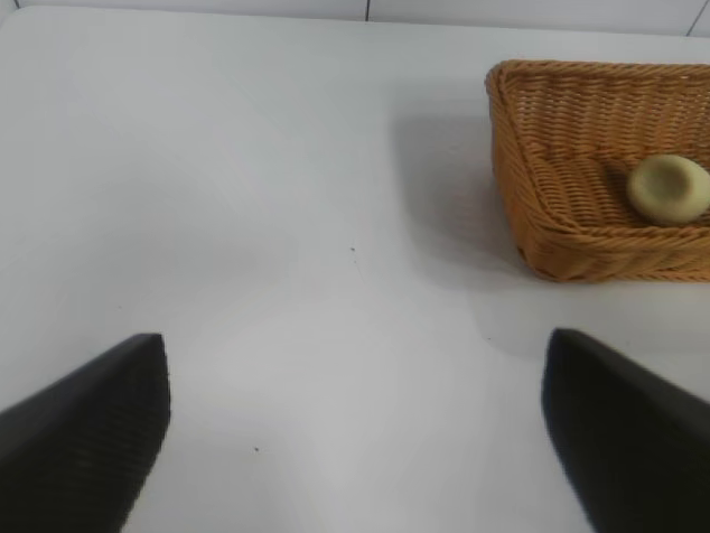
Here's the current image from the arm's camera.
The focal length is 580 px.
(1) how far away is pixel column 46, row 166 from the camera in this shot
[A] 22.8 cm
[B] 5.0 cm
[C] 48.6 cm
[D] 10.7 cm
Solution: [C]
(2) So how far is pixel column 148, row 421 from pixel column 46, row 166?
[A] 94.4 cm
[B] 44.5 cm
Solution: [B]
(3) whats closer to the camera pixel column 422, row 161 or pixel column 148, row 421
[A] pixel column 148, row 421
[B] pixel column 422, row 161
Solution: [A]
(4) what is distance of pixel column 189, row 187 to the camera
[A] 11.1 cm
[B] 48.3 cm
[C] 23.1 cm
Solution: [B]
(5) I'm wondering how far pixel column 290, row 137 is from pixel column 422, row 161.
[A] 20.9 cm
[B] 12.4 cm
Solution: [B]
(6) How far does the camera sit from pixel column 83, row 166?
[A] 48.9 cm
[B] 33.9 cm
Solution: [A]
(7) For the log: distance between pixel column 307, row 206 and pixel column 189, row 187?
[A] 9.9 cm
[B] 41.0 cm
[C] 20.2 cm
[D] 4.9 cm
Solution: [A]
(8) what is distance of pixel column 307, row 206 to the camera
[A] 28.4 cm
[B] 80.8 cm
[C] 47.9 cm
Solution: [C]
